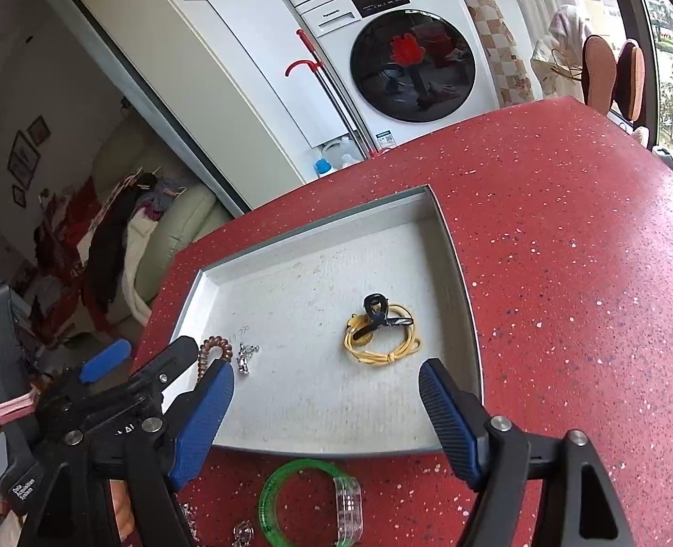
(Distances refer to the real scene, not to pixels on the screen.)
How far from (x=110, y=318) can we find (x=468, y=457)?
1406 mm

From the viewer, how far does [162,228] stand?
0.911m

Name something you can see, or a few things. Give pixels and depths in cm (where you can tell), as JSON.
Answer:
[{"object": "small silver charm", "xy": [243, 534], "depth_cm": 14.6}, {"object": "yellow cord", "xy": [382, 336]}, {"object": "green bracelet", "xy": [309, 518]}, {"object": "red counter", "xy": [600, 295]}]

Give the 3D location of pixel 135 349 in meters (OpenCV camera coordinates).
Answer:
(-0.953, 0.354, 1.151)

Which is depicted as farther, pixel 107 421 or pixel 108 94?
pixel 108 94

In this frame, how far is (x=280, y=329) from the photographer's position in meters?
0.266

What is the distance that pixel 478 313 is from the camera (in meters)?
0.191

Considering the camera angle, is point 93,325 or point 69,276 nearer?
point 93,325

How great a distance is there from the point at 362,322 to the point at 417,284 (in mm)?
53

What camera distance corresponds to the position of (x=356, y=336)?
0.209 metres

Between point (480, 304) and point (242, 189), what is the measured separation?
1.066m

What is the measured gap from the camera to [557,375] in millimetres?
137

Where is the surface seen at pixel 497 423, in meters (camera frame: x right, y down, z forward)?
(0.047, 0.043, 0.070)

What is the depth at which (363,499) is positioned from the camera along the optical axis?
14.4 cm

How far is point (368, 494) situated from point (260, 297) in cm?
22.3

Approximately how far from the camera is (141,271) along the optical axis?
917 mm

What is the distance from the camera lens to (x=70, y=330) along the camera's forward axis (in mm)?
1153

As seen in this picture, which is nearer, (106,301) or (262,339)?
(262,339)
